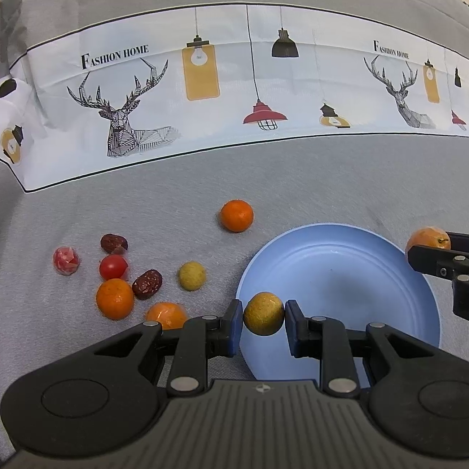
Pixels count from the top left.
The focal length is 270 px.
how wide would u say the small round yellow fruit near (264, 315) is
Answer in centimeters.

About 2.2 cm

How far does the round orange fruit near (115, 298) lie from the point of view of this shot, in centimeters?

About 20.8 cm

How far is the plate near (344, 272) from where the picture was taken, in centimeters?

About 27.1 cm

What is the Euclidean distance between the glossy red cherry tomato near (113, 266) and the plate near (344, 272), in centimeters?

About 23.2 cm

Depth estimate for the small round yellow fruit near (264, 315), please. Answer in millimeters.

About 138 mm

